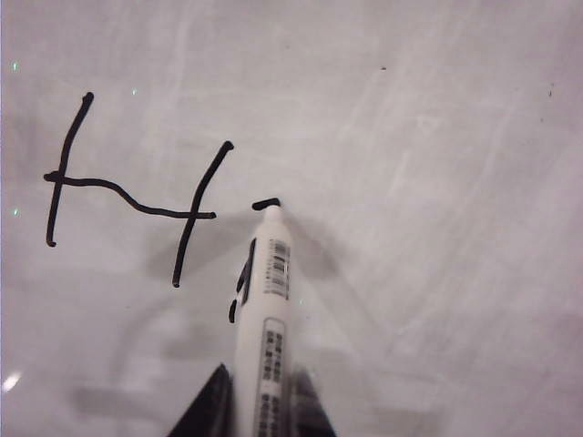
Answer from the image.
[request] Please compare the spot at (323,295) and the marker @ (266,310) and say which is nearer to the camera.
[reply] the marker @ (266,310)
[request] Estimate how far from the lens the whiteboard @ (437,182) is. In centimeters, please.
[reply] 15 cm
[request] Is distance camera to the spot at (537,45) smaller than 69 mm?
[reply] no
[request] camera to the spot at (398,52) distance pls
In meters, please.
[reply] 0.14 m
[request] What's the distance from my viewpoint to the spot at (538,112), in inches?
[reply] 6 in
